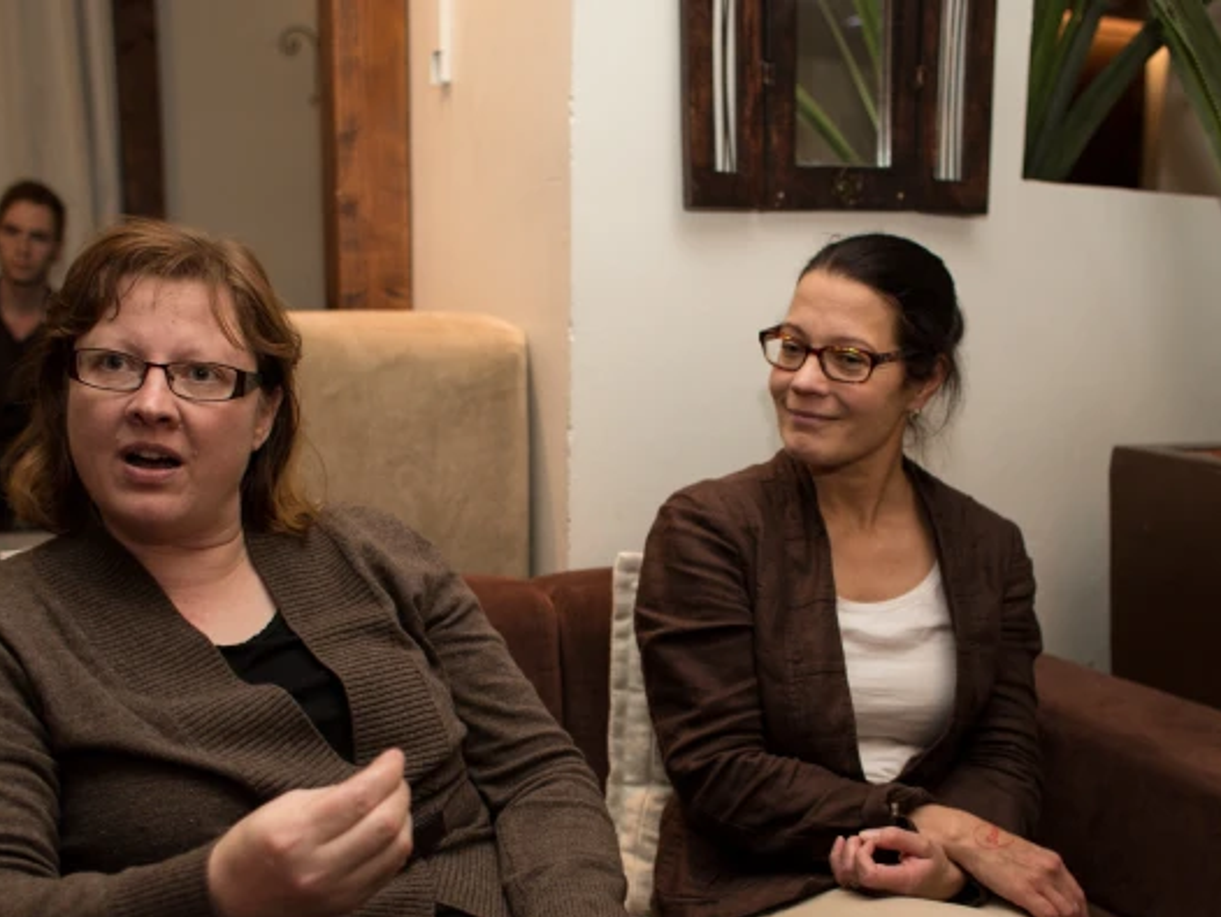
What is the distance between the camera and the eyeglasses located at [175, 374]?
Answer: 1.57 m
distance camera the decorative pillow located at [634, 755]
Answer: 1.93 m
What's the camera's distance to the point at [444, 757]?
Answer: 1.66 m
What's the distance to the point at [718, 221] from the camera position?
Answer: 2.11 m
